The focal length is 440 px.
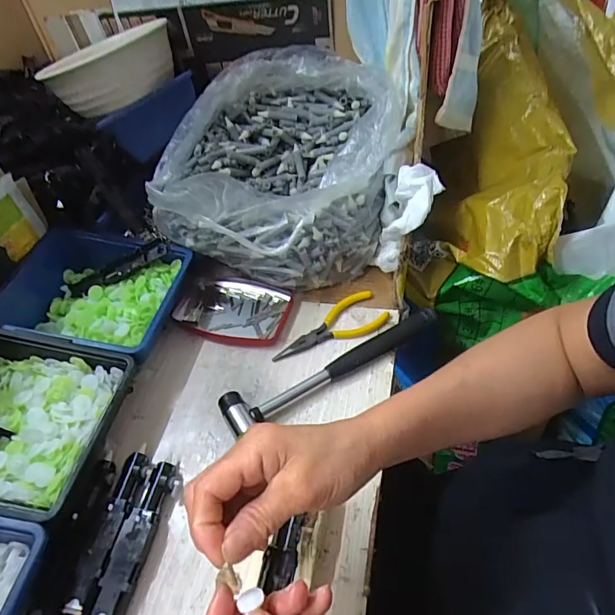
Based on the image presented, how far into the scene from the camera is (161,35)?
1.692 ft

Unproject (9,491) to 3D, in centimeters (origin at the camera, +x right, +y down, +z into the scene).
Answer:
(-22.4, 13.8, 33.3)

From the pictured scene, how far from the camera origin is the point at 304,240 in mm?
465

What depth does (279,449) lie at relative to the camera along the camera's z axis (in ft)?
0.79

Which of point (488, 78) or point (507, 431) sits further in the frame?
point (488, 78)

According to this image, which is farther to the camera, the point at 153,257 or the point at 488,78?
the point at 488,78

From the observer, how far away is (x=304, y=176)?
542 mm

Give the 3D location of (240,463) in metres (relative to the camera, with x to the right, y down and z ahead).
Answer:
(-0.035, 0.083, 0.234)

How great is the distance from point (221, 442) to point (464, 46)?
465mm

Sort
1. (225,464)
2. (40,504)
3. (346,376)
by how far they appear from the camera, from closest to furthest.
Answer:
(225,464) < (40,504) < (346,376)

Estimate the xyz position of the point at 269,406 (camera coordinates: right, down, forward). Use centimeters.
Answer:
(-3.4, 8.9, 39.9)

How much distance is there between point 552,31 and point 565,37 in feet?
0.11

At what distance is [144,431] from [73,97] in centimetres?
39.2

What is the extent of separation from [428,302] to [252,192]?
244 mm

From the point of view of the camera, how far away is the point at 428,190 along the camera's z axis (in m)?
0.47

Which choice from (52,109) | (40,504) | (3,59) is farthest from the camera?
(3,59)

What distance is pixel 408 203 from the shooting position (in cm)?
48.1

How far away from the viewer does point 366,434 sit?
26.1 centimetres

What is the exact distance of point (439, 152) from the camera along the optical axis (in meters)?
0.64

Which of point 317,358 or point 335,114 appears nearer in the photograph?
point 317,358

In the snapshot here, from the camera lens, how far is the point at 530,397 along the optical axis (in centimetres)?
31.3

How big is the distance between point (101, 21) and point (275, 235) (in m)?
0.42

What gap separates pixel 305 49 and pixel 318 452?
1.622 feet
